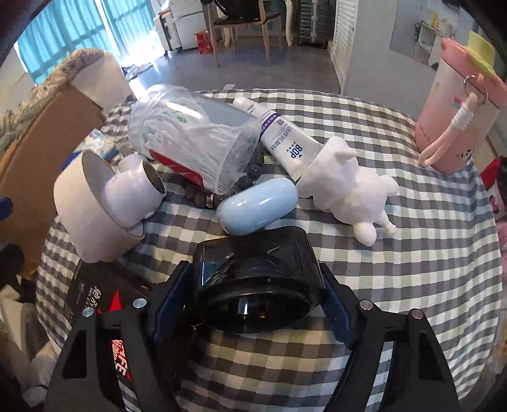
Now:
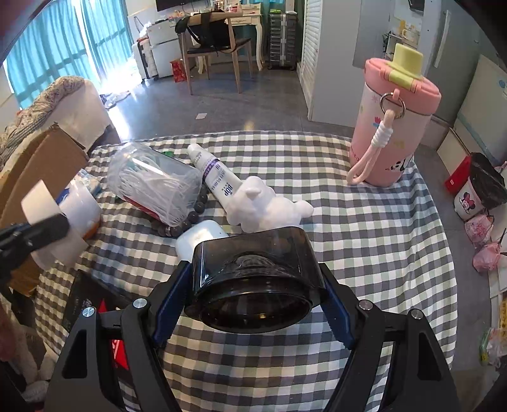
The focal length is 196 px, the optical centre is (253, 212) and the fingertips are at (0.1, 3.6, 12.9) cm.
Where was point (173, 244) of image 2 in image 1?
[215, 218]
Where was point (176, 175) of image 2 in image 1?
[225, 125]
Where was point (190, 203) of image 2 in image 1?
[240, 165]
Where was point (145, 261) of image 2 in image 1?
[174, 241]
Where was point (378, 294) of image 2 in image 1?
[446, 293]
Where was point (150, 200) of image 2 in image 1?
[189, 156]
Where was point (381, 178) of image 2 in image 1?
[448, 164]
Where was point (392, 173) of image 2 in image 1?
[460, 161]
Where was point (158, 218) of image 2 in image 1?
[199, 181]
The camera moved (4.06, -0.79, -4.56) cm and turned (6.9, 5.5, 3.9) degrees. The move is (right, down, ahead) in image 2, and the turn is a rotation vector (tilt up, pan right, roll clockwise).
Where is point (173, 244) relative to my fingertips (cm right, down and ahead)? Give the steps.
In image 1: (215, 218)
Lens distortion: too large to triangulate
Estimated depth ≈ 18.3 cm
Right of the camera ≈ -8.1 cm
Down from the camera ≈ 3.2 cm
From the fingertips = (right, down, depth) − fingertips = (-8.1, 3.2, 18.3) − (0.1, 3.6, 12.9) = (-8.2, -0.4, 5.4) cm
Between the fingers? no
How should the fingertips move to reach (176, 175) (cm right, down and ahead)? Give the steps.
In image 1: (225, 125)
Lens distortion: too large to triangulate
Estimated depth ≈ 15.9 cm
Right of the camera ≈ -6.8 cm
Down from the camera ≈ -3.3 cm
From the fingertips = (right, down, depth) − fingertips = (-6.8, -3.3, 15.9) − (0.1, 3.6, 12.9) = (-6.9, -6.9, 3.0) cm
Between the fingers? no
